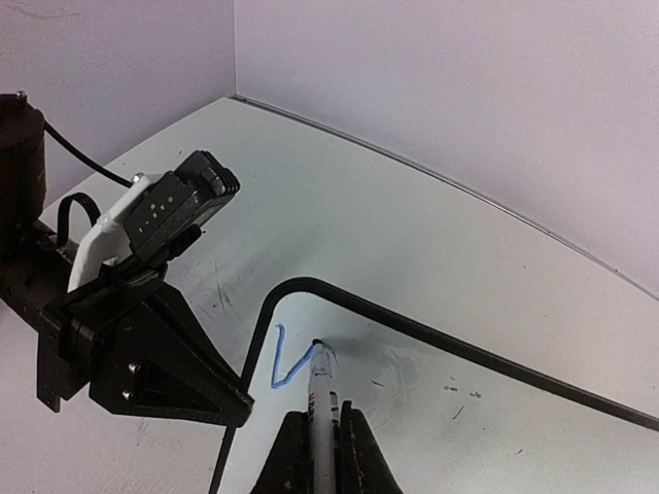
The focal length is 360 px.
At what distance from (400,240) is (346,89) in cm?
31.4

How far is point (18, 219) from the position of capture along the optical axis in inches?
5.47

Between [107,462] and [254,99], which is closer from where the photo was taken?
[107,462]

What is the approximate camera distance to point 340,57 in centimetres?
55.5

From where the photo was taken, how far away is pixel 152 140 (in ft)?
1.853

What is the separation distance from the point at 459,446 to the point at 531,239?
0.438 m

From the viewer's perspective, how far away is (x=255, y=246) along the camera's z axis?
1.383 ft

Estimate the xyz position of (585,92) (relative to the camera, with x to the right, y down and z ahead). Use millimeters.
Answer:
(364, -217, 364)

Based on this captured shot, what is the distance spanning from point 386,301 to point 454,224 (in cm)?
17.6

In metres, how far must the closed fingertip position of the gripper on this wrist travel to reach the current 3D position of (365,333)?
0.054

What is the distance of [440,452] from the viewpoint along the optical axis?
0.462ft

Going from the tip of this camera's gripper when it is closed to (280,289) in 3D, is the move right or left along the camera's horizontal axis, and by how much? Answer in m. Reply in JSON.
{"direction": "left", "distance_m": 0.020}

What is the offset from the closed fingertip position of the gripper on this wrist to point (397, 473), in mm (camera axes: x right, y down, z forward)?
(36, 61, 56)

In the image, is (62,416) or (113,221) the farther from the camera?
(62,416)

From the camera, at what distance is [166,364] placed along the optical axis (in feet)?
0.493

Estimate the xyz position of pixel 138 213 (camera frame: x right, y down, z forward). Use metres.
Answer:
(-0.079, -0.015, 0.139)

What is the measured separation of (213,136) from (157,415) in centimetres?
51.7

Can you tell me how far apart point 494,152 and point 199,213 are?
50.9 centimetres

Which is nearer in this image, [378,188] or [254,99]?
[378,188]

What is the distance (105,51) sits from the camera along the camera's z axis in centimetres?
42.4

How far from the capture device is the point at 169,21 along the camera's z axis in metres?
0.493

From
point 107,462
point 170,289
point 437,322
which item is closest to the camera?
point 170,289

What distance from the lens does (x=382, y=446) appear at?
0.491 ft

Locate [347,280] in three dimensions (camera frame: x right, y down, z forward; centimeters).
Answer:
(2.9, 3.6, 40.1)

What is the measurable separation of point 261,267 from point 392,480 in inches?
13.79

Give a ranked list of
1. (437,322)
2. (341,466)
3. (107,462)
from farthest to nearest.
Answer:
(437,322) > (107,462) > (341,466)

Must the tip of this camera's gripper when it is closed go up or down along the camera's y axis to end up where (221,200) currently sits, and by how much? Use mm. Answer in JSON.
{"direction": "up", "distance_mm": 72}
